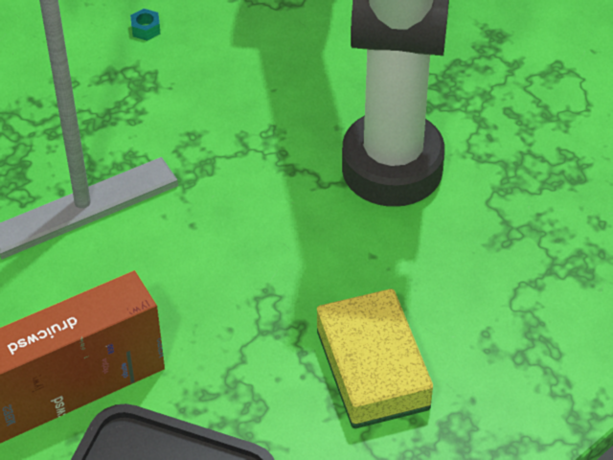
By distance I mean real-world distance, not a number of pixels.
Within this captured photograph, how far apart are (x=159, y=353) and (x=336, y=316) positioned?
0.138 metres

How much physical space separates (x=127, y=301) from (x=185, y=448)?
4.64 inches

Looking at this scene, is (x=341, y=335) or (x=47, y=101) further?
(x=47, y=101)

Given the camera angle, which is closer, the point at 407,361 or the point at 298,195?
the point at 407,361

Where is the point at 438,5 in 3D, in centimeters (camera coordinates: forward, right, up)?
(120.6, 9.7, 16.6)

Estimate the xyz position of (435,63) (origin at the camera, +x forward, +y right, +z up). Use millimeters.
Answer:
(1467, 116, 149)

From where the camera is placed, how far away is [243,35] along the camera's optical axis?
1490mm

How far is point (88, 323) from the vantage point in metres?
1.181

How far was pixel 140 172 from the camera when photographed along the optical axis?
136.9 centimetres

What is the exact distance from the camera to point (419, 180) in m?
1.336

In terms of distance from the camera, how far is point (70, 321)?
1.182 meters

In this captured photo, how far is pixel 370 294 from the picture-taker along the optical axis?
125.9cm

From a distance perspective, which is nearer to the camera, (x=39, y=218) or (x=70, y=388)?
(x=70, y=388)

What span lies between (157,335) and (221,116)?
27.6 cm

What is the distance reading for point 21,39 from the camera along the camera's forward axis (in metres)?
1.488

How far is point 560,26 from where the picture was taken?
1.497 metres

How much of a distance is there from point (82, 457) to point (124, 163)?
29.8 cm
